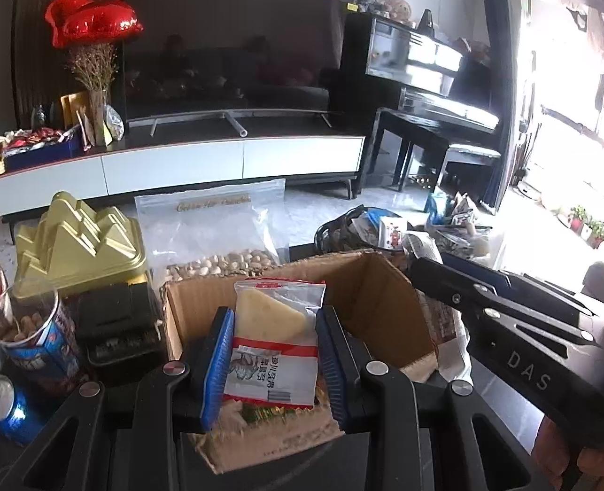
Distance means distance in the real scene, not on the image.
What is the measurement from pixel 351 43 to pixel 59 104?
1616 millimetres

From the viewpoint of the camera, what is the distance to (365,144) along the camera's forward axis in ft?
4.906

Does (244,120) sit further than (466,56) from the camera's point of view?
No

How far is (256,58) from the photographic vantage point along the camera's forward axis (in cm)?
124.0

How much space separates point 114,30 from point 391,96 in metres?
1.291

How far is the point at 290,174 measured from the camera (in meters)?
1.418

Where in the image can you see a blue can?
[8, 406]

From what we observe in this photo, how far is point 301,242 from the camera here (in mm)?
1278

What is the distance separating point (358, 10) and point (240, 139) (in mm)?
1057

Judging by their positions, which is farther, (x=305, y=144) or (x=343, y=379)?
(x=305, y=144)

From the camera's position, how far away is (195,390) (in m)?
0.067

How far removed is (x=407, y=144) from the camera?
1.767 meters

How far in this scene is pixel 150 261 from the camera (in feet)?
1.178

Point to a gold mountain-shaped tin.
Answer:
(81, 246)

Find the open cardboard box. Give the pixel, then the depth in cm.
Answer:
(377, 303), 33.4 cm

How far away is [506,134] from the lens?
162.4 cm

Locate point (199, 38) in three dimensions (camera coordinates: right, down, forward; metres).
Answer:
(-0.463, -0.995, 1.056)

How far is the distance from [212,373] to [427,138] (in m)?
1.848

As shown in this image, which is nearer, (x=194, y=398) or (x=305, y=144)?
(x=194, y=398)

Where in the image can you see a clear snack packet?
[274, 345]

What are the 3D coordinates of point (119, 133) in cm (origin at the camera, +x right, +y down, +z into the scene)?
(-84.6, -53.2, 108.4)
